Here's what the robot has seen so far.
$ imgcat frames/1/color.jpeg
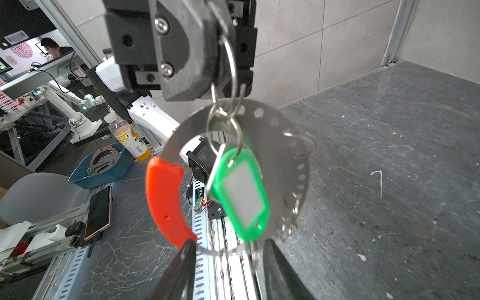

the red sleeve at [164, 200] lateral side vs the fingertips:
left
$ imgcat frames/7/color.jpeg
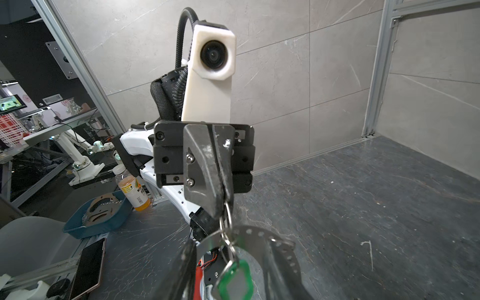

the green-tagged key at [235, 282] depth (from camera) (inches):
4.1
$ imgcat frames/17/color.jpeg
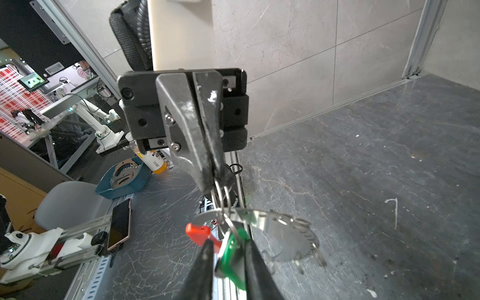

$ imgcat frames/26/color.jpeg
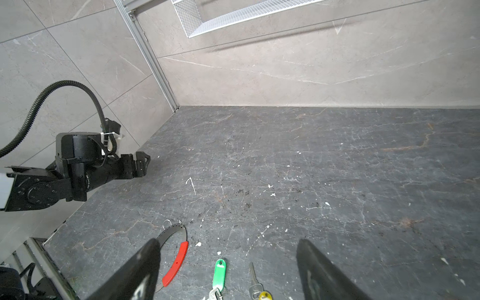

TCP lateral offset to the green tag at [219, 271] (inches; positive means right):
-0.6
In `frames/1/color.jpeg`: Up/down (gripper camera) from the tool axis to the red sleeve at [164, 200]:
up
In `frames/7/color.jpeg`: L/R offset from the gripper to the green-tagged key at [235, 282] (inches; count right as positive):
0.2
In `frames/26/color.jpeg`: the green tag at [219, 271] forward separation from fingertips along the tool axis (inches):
5.0
